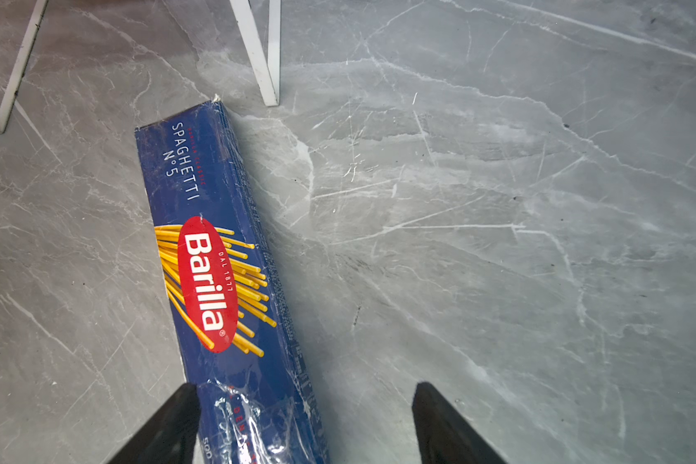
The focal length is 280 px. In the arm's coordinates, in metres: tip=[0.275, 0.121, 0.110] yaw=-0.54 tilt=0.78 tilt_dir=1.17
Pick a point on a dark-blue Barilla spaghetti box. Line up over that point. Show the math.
Dark-blue Barilla spaghetti box: pixel (215, 272)
Where the gripper would land: (327, 363)
Gap right in the image ≈ -0.065 m
Gap up in the image ≈ 0.052 m
Image right, in the arm's axes = (cos(yaw), sin(yaw)) = (cos(-0.54), sin(-0.54)) = (0.858, -0.514)
Image up, in the arm's axes = (-sin(yaw), cos(yaw)) = (0.514, 0.858)
Move = gap right × image right + gap up × image up = -0.065 × (0.858, -0.514) + 0.052 × (0.514, 0.858) = (-0.029, 0.078) m
New position = tip + move = (0.275, 0.121) + (-0.029, 0.078) = (0.246, 0.199) m
Length of the move = √((-0.029)² + 0.078²) = 0.083 m
Lined up to begin with (within 0.02 m)? 0.083 ≥ 0.02, so no
